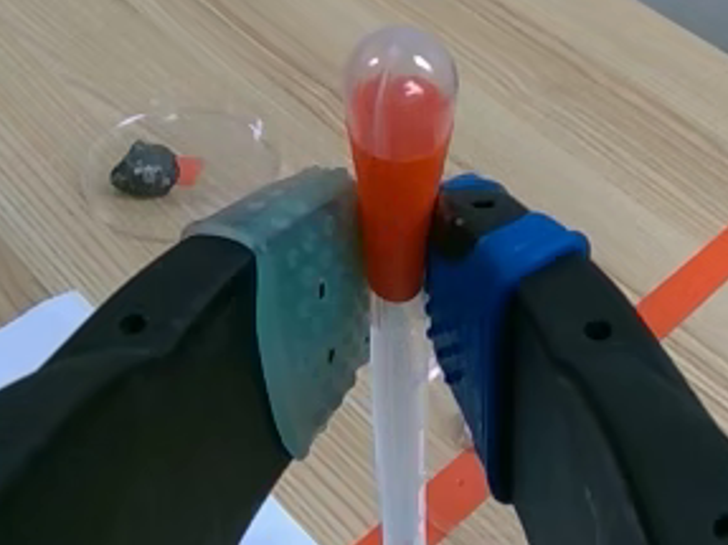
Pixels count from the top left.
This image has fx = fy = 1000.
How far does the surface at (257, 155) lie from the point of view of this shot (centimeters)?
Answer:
49.8 centimeters or so.
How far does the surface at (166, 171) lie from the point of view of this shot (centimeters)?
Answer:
46.4 centimeters or so.
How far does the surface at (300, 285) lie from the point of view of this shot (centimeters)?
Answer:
10.5 centimeters or so.
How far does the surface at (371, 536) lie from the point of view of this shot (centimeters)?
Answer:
37.2 centimeters or so.
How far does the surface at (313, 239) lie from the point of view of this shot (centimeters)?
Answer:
10.6 centimeters or so.
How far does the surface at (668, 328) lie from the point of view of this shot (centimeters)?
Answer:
43.7 centimeters or so.
